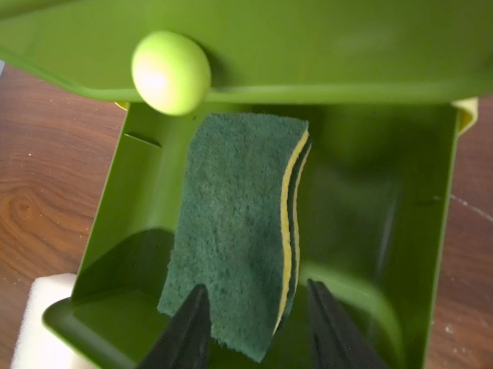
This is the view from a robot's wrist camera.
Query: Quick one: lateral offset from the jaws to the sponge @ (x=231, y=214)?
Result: Left by 1.1 centimetres
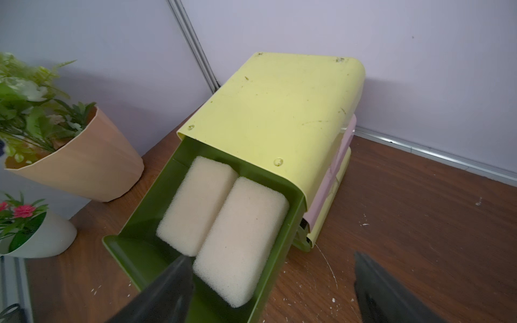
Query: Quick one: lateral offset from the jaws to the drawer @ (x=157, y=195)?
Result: Left by 15.4 centimetres
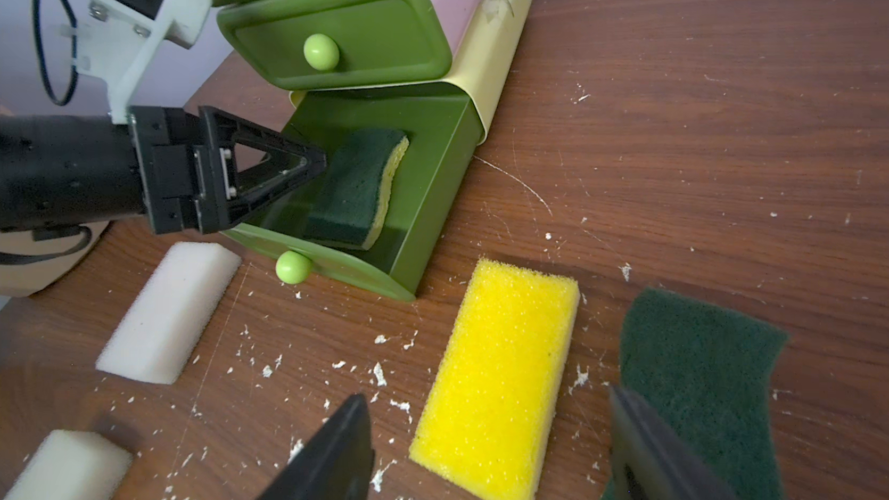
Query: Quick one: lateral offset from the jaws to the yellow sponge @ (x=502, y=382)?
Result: Right by 1.4 centimetres
